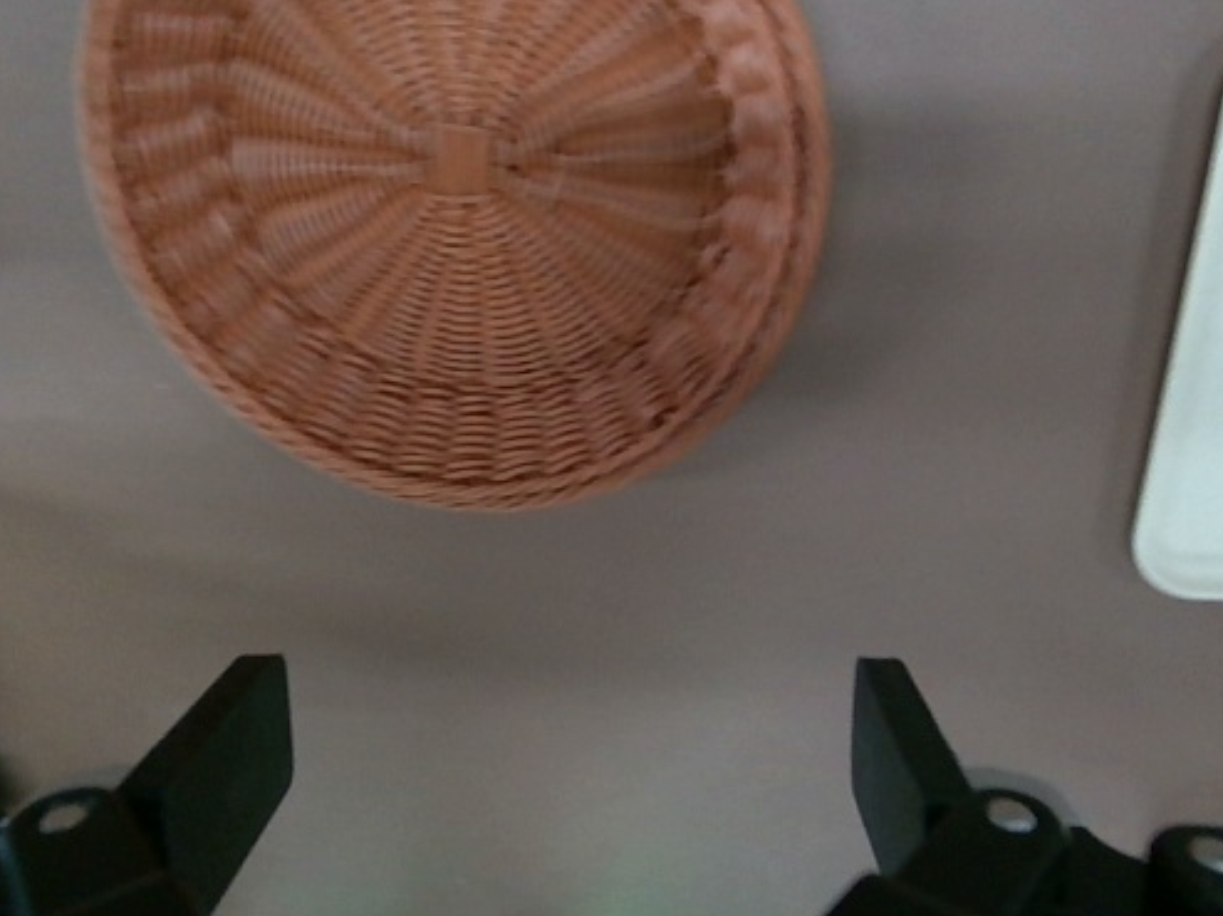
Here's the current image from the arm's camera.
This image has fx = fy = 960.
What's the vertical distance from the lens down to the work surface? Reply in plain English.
It's 41.3 centimetres up.
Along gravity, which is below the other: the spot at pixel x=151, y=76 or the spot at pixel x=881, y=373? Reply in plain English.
The spot at pixel x=881, y=373 is lower.
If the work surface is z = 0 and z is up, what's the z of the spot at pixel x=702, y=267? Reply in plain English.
It's 1.7 centimetres up.
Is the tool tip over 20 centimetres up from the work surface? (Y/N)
Y
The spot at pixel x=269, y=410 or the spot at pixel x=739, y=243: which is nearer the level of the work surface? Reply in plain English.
The spot at pixel x=739, y=243 is lower.
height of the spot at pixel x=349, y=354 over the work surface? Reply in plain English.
It's 1.7 centimetres up.
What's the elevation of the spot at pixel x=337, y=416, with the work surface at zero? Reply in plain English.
Its height is 3.8 centimetres.
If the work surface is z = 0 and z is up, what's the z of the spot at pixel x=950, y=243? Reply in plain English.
It's 0.0 centimetres up.
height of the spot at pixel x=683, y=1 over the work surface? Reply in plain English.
Its height is 1.6 centimetres.
